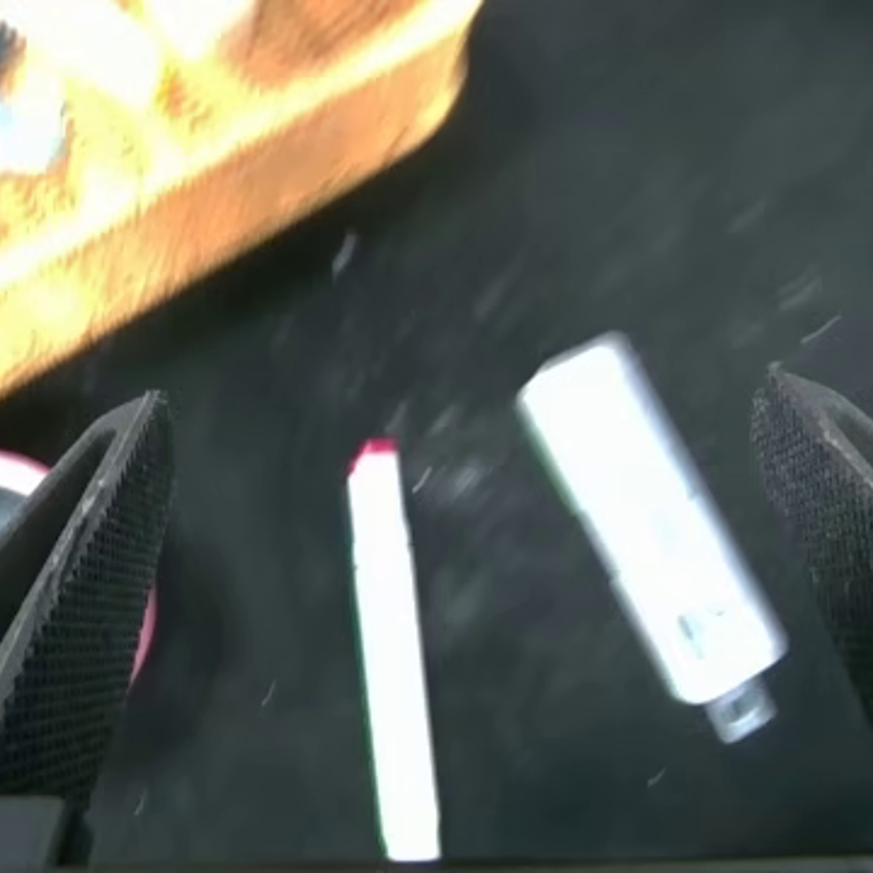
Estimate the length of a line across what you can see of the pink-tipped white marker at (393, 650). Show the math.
Actual span ≈ 1.9 cm
Edge pixels: (363, 654), (421, 648)
Span in the image = √((421 - 363)² + (654 - 648)²) = 58 px
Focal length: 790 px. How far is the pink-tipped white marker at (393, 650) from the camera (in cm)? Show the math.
Distance from the camera = focal length × actual span / span in the image = 790 × 1.9 / 58 = 25.9 cm
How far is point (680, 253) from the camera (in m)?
0.309
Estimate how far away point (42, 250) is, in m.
0.218
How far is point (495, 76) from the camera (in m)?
0.319
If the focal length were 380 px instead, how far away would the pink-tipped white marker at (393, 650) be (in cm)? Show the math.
Distance from the camera = focal length × actual span / span in the image = 380 × 1.9 / 58 = 12.4 cm
